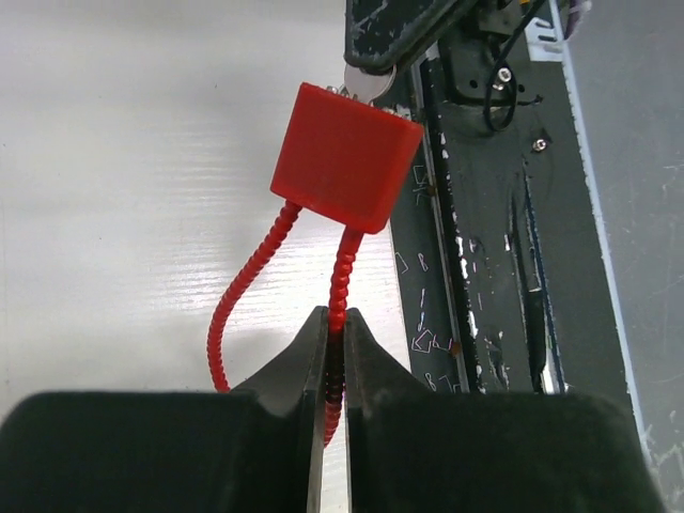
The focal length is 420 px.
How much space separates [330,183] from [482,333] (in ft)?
0.609

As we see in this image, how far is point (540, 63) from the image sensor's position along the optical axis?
0.304m

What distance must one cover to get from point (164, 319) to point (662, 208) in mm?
372

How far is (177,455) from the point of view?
31 mm

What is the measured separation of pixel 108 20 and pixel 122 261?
12.5cm

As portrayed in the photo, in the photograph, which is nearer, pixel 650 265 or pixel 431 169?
pixel 431 169

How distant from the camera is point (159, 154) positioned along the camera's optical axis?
0.688ft

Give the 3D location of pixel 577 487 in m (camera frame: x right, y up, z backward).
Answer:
(0.017, -0.016, -0.030)

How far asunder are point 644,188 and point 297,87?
282 mm

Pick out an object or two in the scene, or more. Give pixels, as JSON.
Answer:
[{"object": "red cable", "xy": [340, 280]}]

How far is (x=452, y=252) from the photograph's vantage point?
266mm

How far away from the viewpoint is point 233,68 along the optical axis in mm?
230

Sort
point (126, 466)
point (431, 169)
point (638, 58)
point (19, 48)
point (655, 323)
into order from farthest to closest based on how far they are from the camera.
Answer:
point (638, 58) > point (655, 323) > point (431, 169) > point (19, 48) > point (126, 466)

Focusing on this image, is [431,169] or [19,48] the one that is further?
[431,169]

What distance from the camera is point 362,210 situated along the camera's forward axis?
106 millimetres

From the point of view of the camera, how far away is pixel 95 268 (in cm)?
19.3

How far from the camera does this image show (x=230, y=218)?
0.711ft

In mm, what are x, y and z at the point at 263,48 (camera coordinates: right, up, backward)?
(-46, 123, -237)
